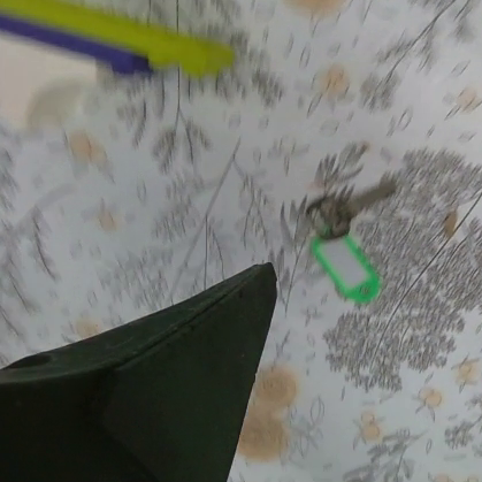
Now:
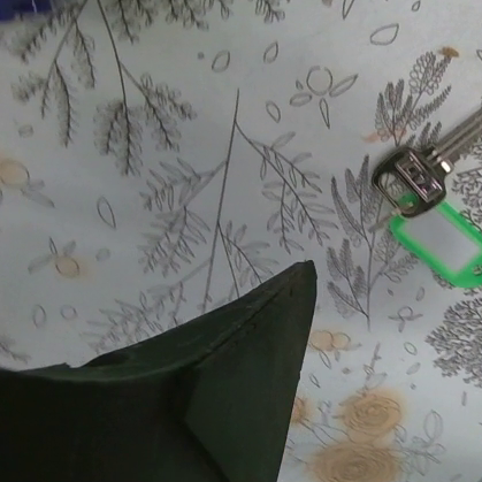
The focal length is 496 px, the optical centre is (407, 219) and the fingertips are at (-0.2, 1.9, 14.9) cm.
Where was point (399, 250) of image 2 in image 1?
[315, 264]
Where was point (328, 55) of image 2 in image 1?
[295, 132]
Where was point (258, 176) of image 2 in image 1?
[238, 192]
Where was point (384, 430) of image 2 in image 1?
[281, 405]
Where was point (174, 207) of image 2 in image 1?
[183, 200]
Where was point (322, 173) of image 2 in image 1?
[277, 200]
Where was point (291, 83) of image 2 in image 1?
[271, 143]
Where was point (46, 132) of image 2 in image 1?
[125, 137]
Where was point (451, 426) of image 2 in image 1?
[330, 416]
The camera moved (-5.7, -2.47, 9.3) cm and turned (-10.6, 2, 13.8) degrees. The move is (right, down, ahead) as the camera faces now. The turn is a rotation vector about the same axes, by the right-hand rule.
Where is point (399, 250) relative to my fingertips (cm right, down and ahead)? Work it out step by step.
Same point in image 1: (315, 264)
Lens distortion: small
With the camera's turn undone = (315, 264) rotated by (10.6, -2, -13.8) degrees = (300, 196)
Parallax in x = 300 − 399 = -99 px
Pixels from centre = 300 − 407 = -107 px
Depth = (focal length × move right − pixels from centre × move ahead) / parallax = (496 × (-5.7) − (-107) × 9.3) / (-99) = (-2827.2 − (-995.1)) / (-99) = -1832.1 / (-99) = 18.5 cm
Right of the camera = (x − centre x) × depth / focal length = (399 − 407) × 18.5 / 496 = -0.3 cm
Down from the camera = (y − centre y) × depth / focal length = (250 − 219) × 18.5 / 496 = 1.2 cm
From the fingertips = (right, down, depth) − fingertips = (-0.3, 1.2, 18.5) − (-0.2, 1.9, 14.9) = (-0.1, -0.7, 3.6) cm
If I closed now, would that point be between the fingertips? no
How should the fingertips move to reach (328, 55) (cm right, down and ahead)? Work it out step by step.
Same point in image 1: (295, 132)
Lens distortion: small
With the camera's turn undone = (295, 132) rotated by (10.6, -2, -13.8) degrees = (241, 67)
Parallax in x = 241 − 328 = -87 px
Pixels from centre = 241 − 407 = -166 px
Depth = (focal length × move right − pixels from centre × move ahead) / parallax = (496 × (-5.7) − (-166) × 9.3) / (-87) = (-2827.2 − (-1543.8)) / (-87) = -1283.4 / (-87) = 14.8 cm
Right of the camera = (x − centre x) × depth / focal length = (328 − 407) × 14.8 / 496 = -2.4 cm
Down from the camera = (y − centre y) × depth / focal length = (55 − 219) × 14.8 / 496 = -4.9 cm
From the fingertips = (right, down, depth) − fingertips = (-2.4, -4.9, 14.8) − (-0.2, 1.9, 14.9) = (-2.2, -6.8, -0.1) cm
If I closed now, would that point be between the fingertips? no
